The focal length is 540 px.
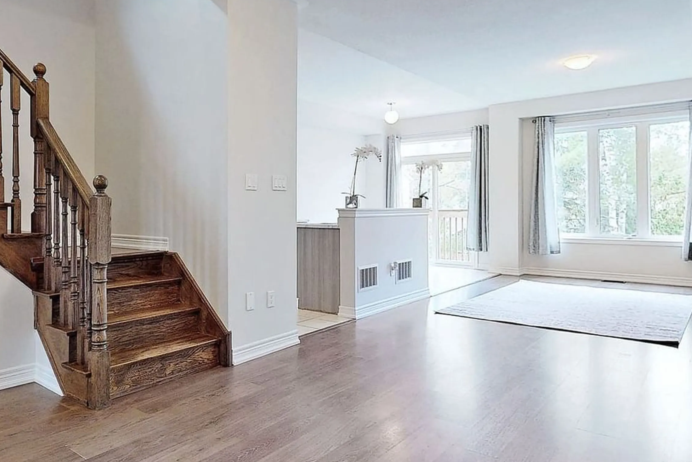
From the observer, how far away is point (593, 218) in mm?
8129

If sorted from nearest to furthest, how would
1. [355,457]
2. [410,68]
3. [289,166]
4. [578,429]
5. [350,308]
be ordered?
[355,457] < [578,429] < [289,166] < [350,308] < [410,68]

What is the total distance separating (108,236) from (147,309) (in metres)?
0.90

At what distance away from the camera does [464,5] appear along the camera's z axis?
163 inches

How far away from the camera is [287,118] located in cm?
388

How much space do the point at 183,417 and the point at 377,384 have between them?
3.74ft

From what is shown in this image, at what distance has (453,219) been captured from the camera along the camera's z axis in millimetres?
9557

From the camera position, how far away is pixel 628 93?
7.51 m

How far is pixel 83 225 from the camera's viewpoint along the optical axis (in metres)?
2.56

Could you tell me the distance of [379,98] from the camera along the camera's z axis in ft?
26.9

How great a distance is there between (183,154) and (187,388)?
5.14ft

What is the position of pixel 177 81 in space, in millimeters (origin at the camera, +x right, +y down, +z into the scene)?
(-1186, -1057, 3635)

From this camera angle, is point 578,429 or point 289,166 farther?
point 289,166

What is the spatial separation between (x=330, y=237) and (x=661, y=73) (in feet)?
14.6

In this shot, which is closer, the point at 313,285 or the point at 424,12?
the point at 424,12

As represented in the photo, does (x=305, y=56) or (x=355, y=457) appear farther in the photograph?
(x=305, y=56)

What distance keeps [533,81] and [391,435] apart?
217 inches

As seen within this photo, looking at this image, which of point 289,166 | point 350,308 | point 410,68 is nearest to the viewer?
point 289,166

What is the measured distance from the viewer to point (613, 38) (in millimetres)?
5249

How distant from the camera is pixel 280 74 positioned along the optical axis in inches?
149

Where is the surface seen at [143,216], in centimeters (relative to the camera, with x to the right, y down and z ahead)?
(-155, -11, 395)

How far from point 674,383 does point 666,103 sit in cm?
511

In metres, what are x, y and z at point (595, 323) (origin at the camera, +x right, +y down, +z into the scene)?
(2.03, 0.75, 5.02)
